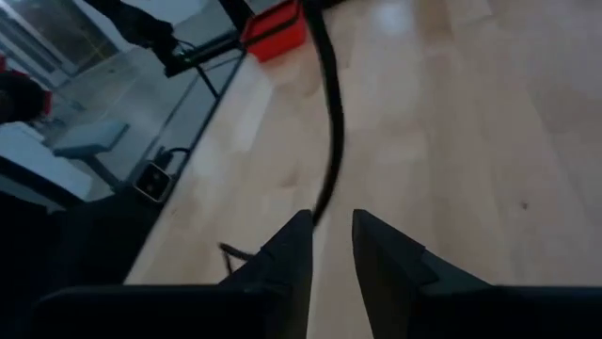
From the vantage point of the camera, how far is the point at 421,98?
1.024 feet

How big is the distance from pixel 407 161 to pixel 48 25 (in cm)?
571.5

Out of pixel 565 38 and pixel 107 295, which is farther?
pixel 565 38

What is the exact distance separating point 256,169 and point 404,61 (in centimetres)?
22.0

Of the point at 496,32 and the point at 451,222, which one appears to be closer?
the point at 451,222

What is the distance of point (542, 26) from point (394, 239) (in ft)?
1.127

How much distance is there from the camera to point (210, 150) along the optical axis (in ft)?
1.469

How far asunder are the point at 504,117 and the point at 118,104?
4206 millimetres

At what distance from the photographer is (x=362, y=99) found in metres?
0.357

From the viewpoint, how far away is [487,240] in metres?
0.199

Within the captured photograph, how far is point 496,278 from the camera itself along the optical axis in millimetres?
183

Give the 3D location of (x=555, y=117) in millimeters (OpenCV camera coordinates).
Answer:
(193, -41, 232)

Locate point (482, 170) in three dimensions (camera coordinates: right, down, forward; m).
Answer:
(0.136, 0.000, 0.232)

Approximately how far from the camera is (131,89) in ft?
12.547

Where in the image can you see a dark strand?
[336,142]

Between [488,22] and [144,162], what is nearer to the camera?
[488,22]

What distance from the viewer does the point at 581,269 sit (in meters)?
0.167

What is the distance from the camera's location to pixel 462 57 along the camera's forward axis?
1.064 ft
